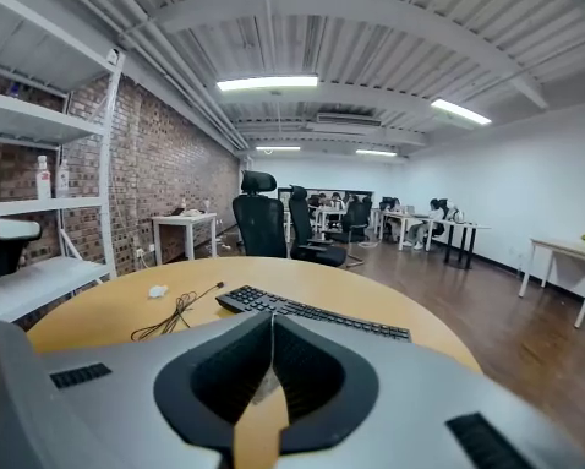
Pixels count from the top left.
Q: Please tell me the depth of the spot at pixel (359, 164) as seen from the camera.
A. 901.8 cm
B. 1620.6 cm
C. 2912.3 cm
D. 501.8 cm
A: D.
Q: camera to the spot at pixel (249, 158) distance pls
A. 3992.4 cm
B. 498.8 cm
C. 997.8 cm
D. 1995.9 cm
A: B.
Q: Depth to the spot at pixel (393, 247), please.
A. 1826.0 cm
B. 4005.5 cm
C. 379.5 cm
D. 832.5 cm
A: C.
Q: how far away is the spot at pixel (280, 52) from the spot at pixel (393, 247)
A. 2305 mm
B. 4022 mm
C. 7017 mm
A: B.
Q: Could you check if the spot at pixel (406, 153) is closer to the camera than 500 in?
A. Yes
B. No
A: A.
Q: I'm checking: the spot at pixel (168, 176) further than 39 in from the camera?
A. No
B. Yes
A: B.
